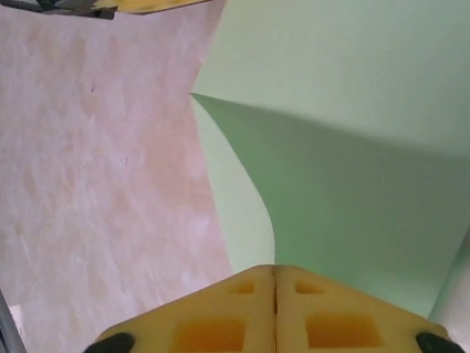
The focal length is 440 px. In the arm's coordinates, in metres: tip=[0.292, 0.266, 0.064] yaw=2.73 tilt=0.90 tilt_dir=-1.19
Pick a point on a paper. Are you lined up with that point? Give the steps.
Paper: at (417, 19)
Going straight down, the gripper lands at: (381, 259)
Gap right in the picture ≈ 0.016 m
Gap up in the picture ≈ 0.068 m
Picture right, in the arm's axes = (cos(yaw), sin(yaw)) = (cos(2.73), sin(2.73)) = (-0.916, 0.400)
Picture up, in the arm's axes = (-sin(yaw), cos(yaw)) = (-0.400, -0.916)
Move = gap right * picture right + gap up * picture up = 0.016 * (-0.916, 0.400) + 0.068 * (-0.400, -0.916) = (-0.042, -0.056) m
Goal = tip + move = (0.292, 0.266) + (-0.042, -0.056) = (0.250, 0.210) m
Distance to move = sqrt((-0.042)^2 + (-0.056)^2) = 0.070 m
Lined up (within 0.02 m)? 0.070 >= 0.02, so no
